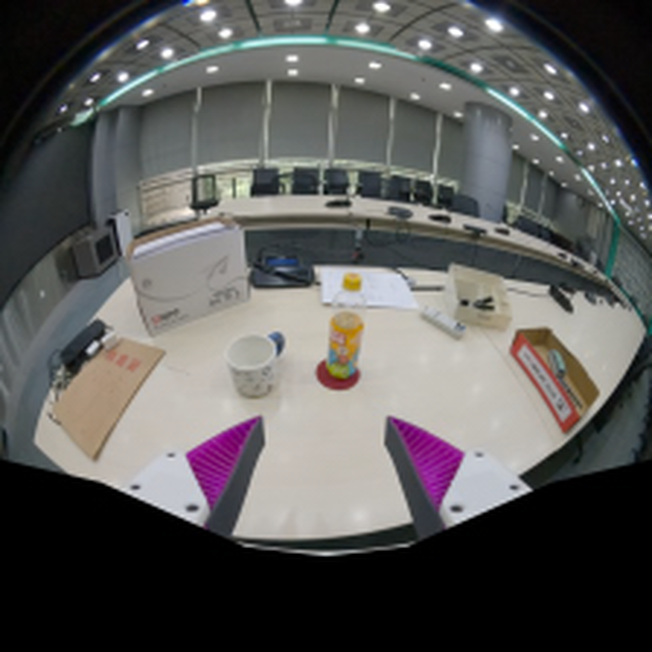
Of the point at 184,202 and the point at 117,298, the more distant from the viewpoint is the point at 184,202.
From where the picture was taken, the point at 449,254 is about 3.0 m away.
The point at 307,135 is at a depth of 4.0 m.
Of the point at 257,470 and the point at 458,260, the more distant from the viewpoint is the point at 458,260.
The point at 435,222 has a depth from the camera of 1.9 m.
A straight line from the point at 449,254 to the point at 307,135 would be 3.6 m long.
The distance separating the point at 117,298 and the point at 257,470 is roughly 0.9 m.
